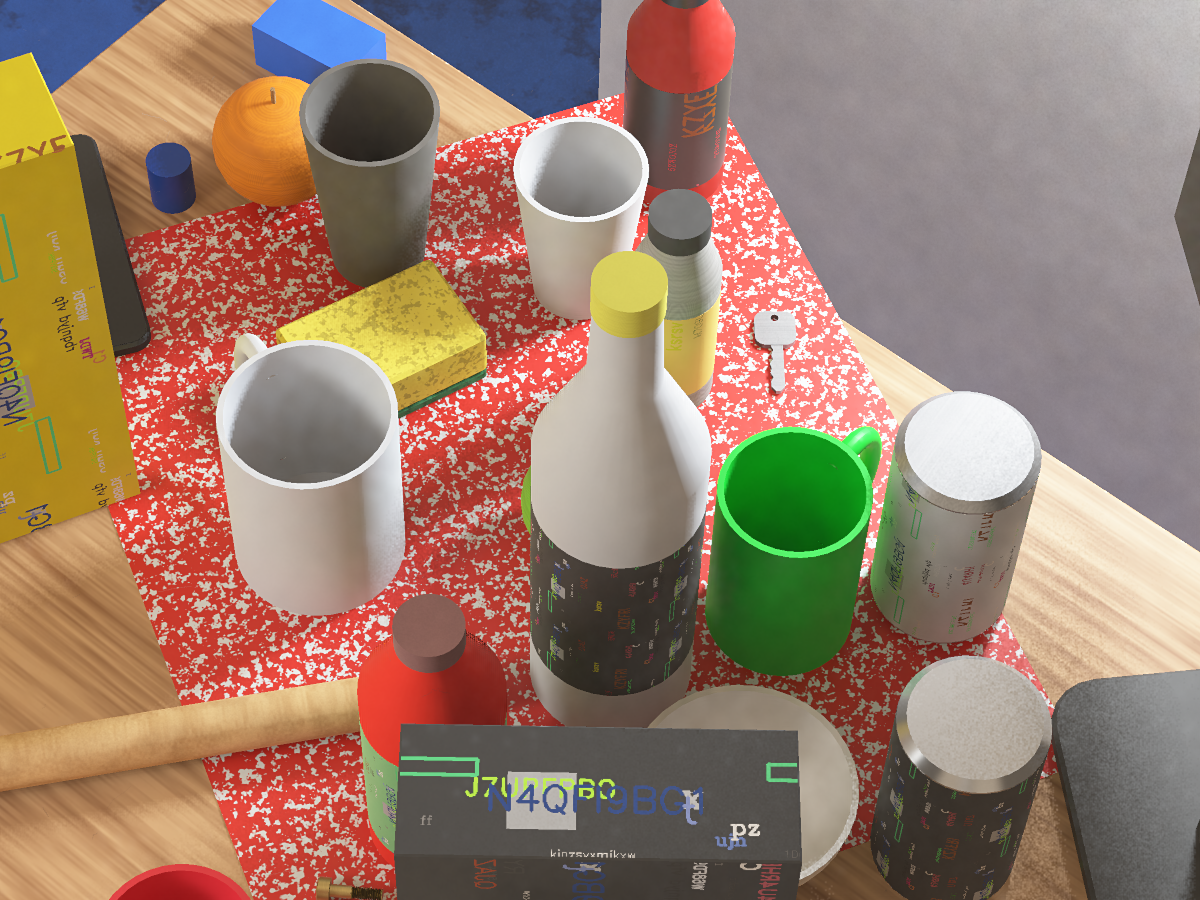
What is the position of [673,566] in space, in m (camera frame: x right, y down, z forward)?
(0.031, 0.050, 1.293)

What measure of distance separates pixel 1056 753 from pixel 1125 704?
42mm

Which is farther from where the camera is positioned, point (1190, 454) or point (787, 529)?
point (1190, 454)

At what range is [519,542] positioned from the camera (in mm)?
1462

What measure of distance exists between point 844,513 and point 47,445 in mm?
372

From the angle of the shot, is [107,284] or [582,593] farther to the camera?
[107,284]

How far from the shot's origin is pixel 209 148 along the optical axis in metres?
1.59

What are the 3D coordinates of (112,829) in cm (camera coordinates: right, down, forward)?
(-22.1, 17.2, 137.2)

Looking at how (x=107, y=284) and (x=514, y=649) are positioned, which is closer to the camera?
(x=514, y=649)

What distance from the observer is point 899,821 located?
131.1cm

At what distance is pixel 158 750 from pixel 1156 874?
1.490ft

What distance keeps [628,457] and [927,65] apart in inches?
30.04

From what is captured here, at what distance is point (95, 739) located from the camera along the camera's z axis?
1368 mm

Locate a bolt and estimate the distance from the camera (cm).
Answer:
(345, 891), 134.8 cm

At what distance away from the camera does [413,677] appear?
124.5 centimetres

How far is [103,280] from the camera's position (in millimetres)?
1534

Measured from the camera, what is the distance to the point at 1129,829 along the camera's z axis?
1372 mm

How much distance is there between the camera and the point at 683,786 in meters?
1.16
